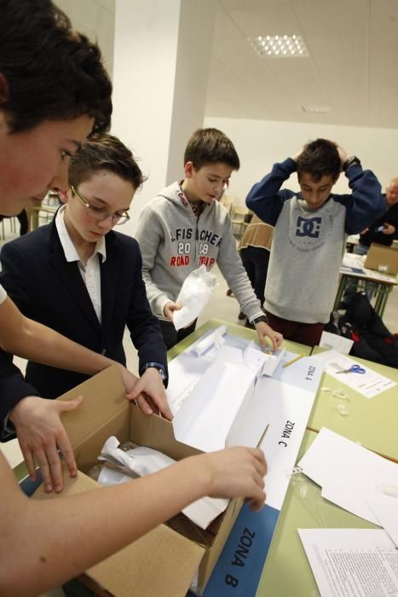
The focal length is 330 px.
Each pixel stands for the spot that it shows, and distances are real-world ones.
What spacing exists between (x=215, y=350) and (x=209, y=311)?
250 cm

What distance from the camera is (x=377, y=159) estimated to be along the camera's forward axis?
723 centimetres

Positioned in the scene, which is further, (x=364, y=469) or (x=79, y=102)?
(x=364, y=469)

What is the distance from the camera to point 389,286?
2861 mm

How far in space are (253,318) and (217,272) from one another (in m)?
3.84

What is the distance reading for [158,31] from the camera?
2391 mm

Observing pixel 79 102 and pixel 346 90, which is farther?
pixel 346 90

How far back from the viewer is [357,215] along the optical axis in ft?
4.77

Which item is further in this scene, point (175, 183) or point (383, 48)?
point (383, 48)

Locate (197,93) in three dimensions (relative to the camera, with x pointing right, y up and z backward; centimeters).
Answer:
(-1, 171, -276)

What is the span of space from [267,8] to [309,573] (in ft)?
12.4

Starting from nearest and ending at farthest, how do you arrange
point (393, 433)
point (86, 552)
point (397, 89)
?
point (86, 552)
point (393, 433)
point (397, 89)

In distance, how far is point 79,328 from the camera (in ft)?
3.05

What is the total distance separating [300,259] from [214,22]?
2.52 m

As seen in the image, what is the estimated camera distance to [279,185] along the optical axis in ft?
5.21

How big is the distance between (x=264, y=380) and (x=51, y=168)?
861mm

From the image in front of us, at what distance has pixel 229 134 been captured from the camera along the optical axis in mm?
8508

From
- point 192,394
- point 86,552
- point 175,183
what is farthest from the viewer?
point 175,183

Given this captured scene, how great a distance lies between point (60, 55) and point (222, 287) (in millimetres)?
4143

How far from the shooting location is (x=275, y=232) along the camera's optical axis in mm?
1634

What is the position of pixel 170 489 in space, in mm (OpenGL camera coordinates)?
(-33, -226, -389)

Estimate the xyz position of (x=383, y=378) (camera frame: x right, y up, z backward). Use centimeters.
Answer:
(66, -29, -119)

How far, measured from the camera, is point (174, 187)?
4.62ft
